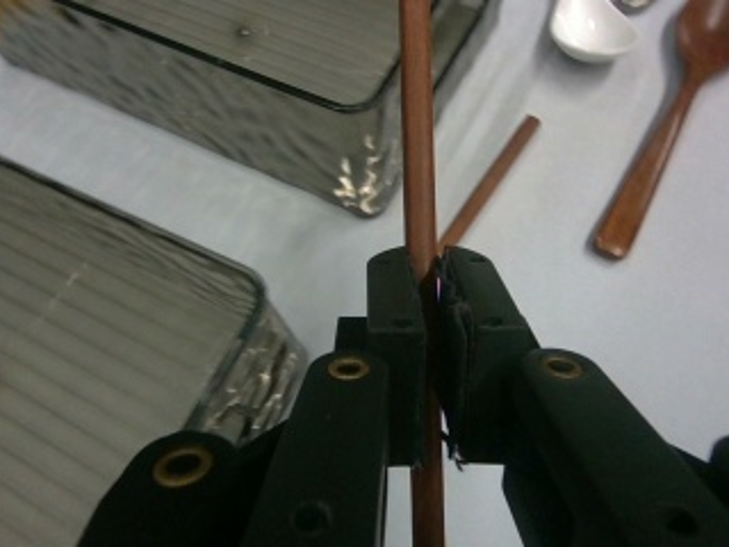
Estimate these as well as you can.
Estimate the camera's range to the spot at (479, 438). 80 mm, roughly.
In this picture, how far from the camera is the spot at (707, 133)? Somewhere near 237 mm.
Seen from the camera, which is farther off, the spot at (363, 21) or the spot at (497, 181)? The spot at (363, 21) sits farther back.
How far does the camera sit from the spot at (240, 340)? It's roughly 136 mm from the lens.
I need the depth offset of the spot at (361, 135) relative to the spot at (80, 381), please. -40 mm.
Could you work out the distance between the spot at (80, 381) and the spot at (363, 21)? Looks like 238 mm.
